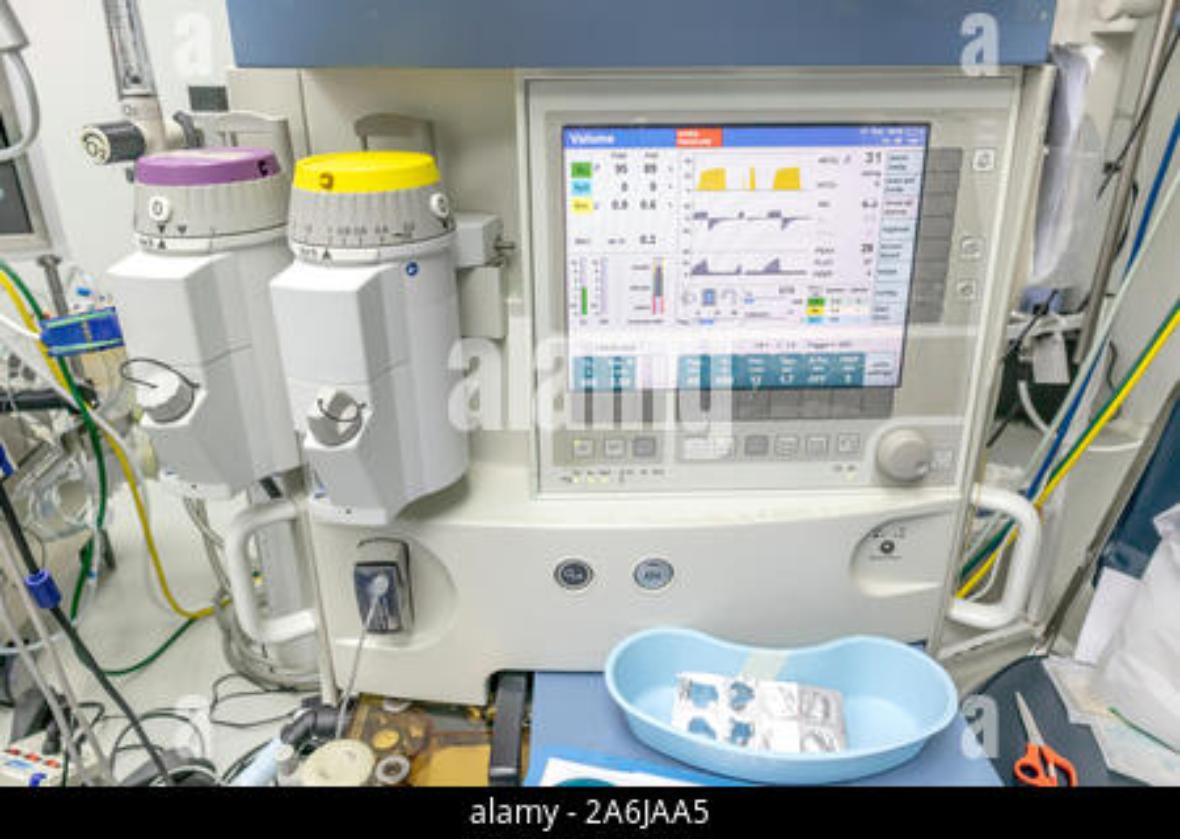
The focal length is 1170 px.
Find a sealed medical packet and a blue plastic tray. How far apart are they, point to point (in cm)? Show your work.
Sealed medical packet: pixel (759, 714), depth ≈ 81.9 cm
Blue plastic tray: pixel (843, 664), depth ≈ 85.6 cm
Offset in the image plane ≈ 7.2 cm
Depth offset = 85.6 - 81.9 = 3.7 cm
Straight-line distance = sqrt(offset in the image plane^2 + depth offset^2) = sqrt(7.2^2 + 3.7^2) = 8.1 cm
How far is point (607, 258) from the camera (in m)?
0.807
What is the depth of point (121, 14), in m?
0.928
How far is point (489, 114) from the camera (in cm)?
80.3
